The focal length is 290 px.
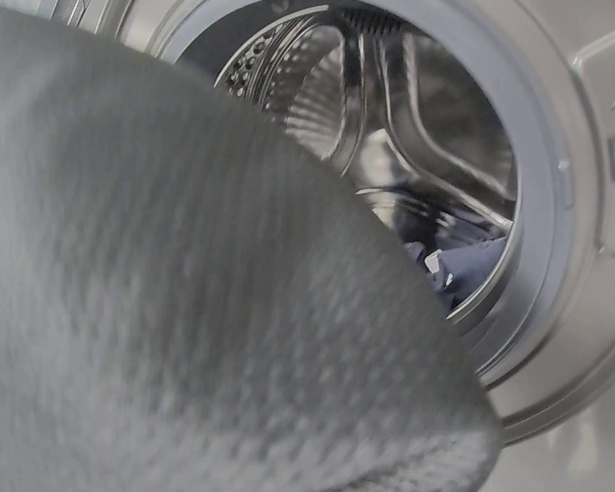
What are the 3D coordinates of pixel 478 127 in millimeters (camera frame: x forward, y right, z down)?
(361, 237, -170)

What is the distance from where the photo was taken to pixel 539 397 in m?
0.14

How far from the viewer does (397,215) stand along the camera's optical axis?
46.1 centimetres

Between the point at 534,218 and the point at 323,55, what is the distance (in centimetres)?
41.6

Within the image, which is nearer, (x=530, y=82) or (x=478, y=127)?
(x=530, y=82)

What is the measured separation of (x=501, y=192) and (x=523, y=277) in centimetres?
31.0

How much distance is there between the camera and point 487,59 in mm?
99

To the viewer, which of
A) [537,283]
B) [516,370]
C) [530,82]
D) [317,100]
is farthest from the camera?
[317,100]

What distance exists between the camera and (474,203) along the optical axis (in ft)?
1.27

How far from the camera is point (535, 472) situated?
159 millimetres

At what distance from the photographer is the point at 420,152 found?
1.273 ft

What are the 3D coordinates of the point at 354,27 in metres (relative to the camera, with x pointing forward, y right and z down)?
(0.367, 0.068, -0.318)

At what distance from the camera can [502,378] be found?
0.500 ft

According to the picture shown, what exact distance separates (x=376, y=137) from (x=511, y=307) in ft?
1.07

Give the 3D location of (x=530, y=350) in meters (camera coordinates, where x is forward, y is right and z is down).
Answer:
(0.137, 0.133, 0.058)

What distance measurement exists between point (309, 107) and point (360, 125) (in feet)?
0.33

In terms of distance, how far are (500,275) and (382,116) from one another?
0.924 feet

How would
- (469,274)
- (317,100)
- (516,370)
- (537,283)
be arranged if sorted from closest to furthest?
(537,283)
(516,370)
(469,274)
(317,100)

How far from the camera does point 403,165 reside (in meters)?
0.41

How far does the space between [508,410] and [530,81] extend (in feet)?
0.65

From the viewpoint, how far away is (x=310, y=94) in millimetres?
441

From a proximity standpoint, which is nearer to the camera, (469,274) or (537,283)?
(537,283)

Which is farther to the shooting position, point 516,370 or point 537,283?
point 516,370
